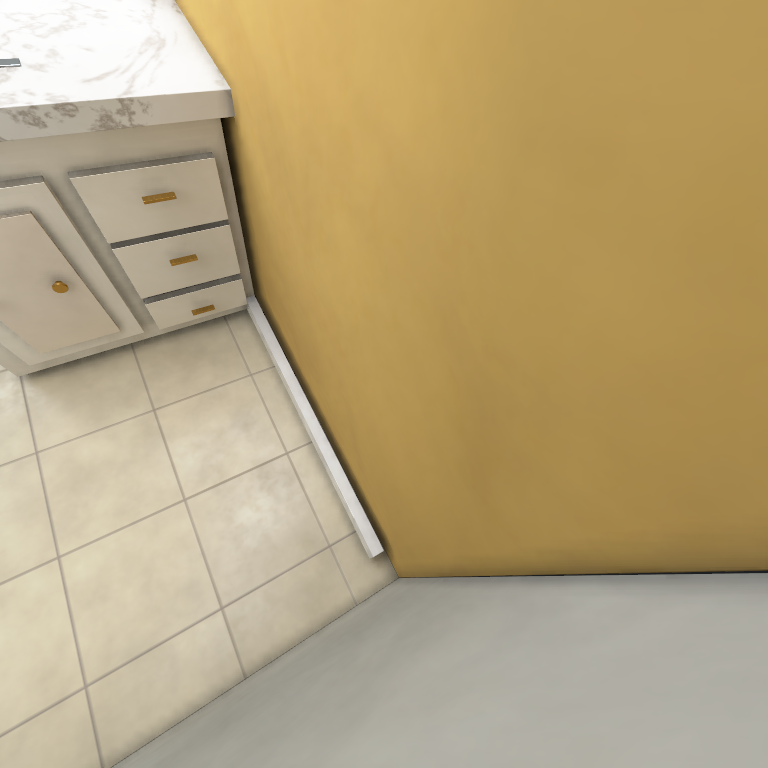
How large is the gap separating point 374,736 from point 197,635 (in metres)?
1.019

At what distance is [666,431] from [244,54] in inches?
36.34

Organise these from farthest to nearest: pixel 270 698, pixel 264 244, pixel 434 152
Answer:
pixel 264 244 > pixel 270 698 > pixel 434 152

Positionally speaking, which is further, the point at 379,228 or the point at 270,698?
the point at 270,698

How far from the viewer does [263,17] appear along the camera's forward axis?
1.917ft

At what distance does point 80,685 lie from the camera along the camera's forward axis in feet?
3.290

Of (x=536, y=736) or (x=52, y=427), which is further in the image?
(x=52, y=427)

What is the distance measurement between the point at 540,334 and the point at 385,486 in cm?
72.8

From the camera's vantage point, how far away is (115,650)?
104.7 centimetres

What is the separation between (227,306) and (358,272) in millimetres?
1064

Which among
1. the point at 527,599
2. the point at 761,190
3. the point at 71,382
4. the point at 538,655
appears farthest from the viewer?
the point at 71,382

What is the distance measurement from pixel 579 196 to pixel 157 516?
1409 millimetres

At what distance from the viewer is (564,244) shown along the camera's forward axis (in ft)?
0.938

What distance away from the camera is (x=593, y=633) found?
0.964 feet

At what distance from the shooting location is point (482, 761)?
0.756 feet

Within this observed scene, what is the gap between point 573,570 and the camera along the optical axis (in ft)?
1.395

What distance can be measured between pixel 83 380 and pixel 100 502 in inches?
18.47

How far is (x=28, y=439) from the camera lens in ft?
4.109

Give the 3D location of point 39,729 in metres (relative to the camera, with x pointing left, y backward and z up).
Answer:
(0.877, -0.953, -0.880)

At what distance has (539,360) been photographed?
1.154ft

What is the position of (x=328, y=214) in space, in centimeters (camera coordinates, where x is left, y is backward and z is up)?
(9.6, -64.9, 29.4)

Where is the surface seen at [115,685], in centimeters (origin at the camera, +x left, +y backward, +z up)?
(72.8, -101.5, -81.8)

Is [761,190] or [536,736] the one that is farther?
[536,736]
